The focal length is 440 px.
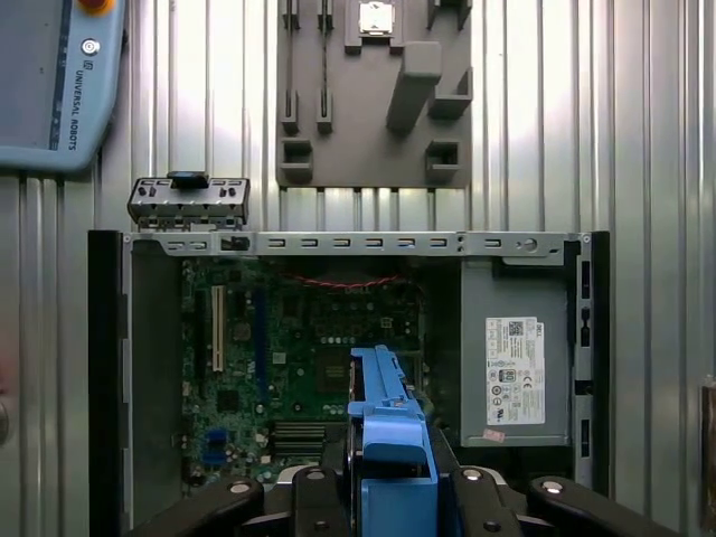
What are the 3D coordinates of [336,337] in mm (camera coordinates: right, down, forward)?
(-22, 64, 454)

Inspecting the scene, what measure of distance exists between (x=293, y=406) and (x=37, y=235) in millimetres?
327

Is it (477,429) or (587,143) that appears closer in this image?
(477,429)

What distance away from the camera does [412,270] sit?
44.9 cm

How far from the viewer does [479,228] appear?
1.561 feet

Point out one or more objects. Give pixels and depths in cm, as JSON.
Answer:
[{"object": "grey plastic fixture plate", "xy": [375, 112], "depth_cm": 46.8}, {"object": "white sticker", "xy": [514, 374], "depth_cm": 31.9}, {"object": "small perforated metal bracket", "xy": [189, 200], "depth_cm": 33.8}, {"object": "grey-blue teach pendant", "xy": [49, 90], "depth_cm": 43.6}]

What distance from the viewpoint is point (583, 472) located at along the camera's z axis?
0.310 metres

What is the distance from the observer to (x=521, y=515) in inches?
4.09

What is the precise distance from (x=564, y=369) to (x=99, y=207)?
1.546 ft

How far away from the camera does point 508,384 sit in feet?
1.045

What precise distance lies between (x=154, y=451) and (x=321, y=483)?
316 mm

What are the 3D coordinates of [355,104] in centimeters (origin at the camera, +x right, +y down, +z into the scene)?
(-0.3, -18.0, 46.7)

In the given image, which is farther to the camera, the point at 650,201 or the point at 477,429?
the point at 650,201

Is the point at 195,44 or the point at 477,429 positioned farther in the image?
the point at 195,44

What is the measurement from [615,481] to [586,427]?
23.8 cm

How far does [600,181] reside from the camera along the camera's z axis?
1.573 feet

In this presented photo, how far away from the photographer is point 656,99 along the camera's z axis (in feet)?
1.583

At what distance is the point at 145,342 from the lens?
1.112ft
